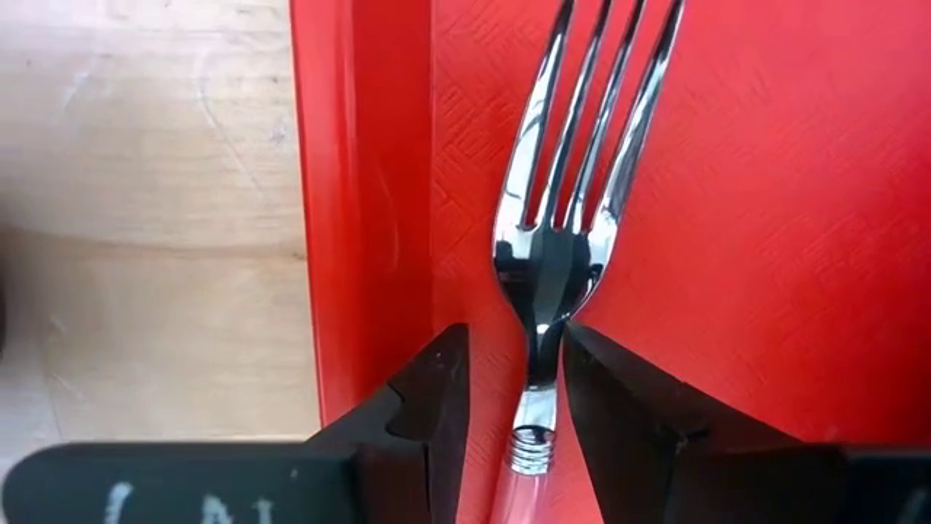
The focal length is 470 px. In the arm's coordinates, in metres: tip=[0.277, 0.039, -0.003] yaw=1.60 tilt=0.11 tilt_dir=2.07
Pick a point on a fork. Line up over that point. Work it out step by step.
Fork: at (559, 268)
Going straight down, the gripper lands at: (509, 340)
Error right in the image ≈ 0.010 m
Error up in the image ≈ 0.019 m
Image right, in the arm's axes = (cos(yaw), sin(yaw)) = (cos(1.60), sin(1.60)) = (-0.029, 1.000)
Image up, in the arm's axes = (-sin(yaw), cos(yaw)) = (-1.000, -0.029)
Move = error right * image right + error up * image up = 0.010 * (-0.029, 1.000) + 0.019 * (-1.000, -0.029) = (-0.019, 0.009) m
Goal = tip + move = (0.277, 0.039) + (-0.019, 0.009) = (0.258, 0.048) m
Distance to move = sqrt((-0.019)^2 + 0.009^2) = 0.021 m
Lined up to begin with (within 0.02 m)? 0.021 >= 0.02, so no
